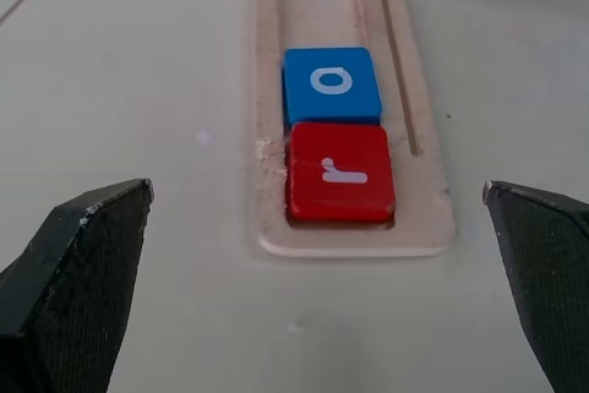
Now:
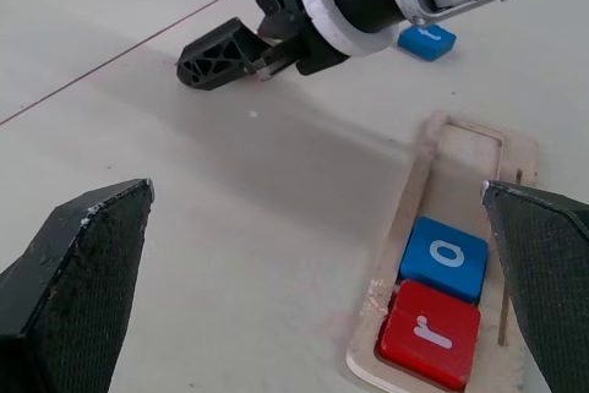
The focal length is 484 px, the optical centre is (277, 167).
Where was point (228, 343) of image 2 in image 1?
[468, 44]
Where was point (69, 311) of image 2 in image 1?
on the gripper
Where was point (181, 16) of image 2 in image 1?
out of view
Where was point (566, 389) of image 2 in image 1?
on the gripper
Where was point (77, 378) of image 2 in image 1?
on the gripper
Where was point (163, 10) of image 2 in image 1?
out of view
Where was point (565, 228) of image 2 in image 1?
on the gripper
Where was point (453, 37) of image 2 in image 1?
out of view
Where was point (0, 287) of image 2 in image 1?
on the gripper
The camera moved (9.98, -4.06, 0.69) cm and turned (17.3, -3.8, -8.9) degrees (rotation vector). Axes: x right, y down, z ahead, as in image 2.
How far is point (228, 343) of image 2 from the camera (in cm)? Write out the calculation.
Same point in image 1: (468, 44)
Lens distortion: small
Corrected for the turn = (468, 44) rotated by (-17.3, 3.8, 8.9) degrees = (507, 224)
Parallax in x = 507 - 228 = 279 px
Pixels from centre = 507 - 277 = 230 px
Depth = (focal length · move right - pixels from centre · move ahead) / parallax = (484 · 9.98 - 230 · 0.69) / 279 = (4830.32 - 158.7) / 279 = 4671.62 / 279 = 16.7 cm
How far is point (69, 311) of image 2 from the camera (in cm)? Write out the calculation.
Same point in image 1: it moves with the camera, so can't triangulate
Estimated depth ≈ 6.5 cm
